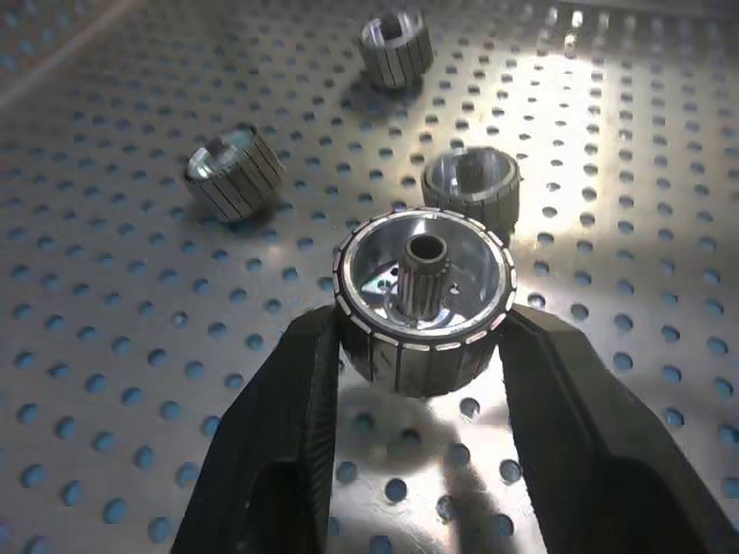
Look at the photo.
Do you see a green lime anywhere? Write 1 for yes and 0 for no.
0
